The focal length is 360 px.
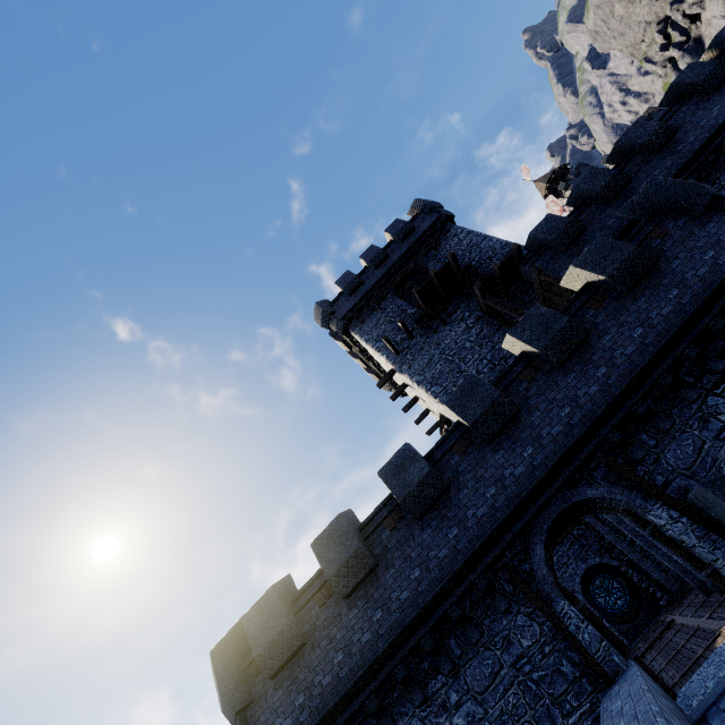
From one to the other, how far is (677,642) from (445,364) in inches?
509

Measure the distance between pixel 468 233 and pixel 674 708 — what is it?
21.6 meters

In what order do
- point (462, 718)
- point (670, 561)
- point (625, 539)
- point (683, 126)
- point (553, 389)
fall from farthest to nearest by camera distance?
1. point (625, 539)
2. point (683, 126)
3. point (670, 561)
4. point (553, 389)
5. point (462, 718)

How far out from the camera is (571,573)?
2253cm

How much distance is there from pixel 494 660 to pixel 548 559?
2.77m

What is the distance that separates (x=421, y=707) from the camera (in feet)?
28.5

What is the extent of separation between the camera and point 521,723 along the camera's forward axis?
7754mm

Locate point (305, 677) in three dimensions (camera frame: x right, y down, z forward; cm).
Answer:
(-155, 856, 984)

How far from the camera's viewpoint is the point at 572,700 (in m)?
7.55

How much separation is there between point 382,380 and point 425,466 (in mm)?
10719

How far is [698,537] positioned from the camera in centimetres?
769

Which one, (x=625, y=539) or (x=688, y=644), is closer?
(x=688, y=644)

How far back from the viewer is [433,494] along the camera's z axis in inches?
404

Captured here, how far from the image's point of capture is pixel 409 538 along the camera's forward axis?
10.3 metres

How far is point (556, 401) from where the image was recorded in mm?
10188

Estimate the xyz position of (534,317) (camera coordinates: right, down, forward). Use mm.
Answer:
(5322, -1388, 11242)

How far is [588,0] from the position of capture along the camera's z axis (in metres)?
79.2

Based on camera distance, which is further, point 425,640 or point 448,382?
point 448,382

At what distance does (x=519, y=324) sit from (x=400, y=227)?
15.7 meters

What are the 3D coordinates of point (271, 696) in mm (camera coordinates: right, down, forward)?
(-2523, 9232, 10031)

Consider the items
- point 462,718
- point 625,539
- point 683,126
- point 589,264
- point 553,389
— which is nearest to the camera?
point 462,718

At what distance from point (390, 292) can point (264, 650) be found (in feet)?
61.5

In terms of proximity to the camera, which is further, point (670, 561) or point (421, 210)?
point (421, 210)
